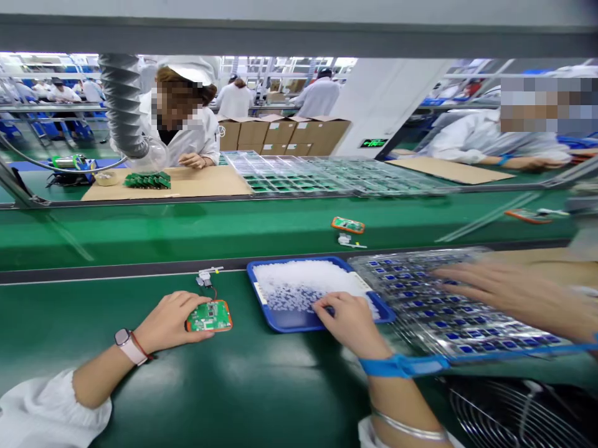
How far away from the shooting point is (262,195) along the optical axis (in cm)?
75.2

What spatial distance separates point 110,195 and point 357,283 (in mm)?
760

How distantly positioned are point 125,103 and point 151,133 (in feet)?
1.602

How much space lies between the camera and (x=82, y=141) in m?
2.559

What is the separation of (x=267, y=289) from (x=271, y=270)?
5.4cm

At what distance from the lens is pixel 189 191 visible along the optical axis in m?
0.628

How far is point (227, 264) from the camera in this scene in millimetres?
416

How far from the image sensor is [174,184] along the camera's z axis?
2.125 ft

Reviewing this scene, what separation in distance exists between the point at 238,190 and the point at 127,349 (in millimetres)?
653

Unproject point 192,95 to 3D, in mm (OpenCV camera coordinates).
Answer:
(-342, -621, 617)

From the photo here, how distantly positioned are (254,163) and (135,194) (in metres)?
0.638

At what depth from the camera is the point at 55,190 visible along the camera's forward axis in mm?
435

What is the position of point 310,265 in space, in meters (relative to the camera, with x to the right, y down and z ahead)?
(0.021, 0.121, 0.498)

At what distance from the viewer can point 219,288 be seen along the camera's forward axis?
1.288ft

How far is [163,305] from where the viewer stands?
0.885ft

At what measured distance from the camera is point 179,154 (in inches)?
30.91

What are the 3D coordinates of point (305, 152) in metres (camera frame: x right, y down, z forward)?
(0.082, -1.341, 3.141)
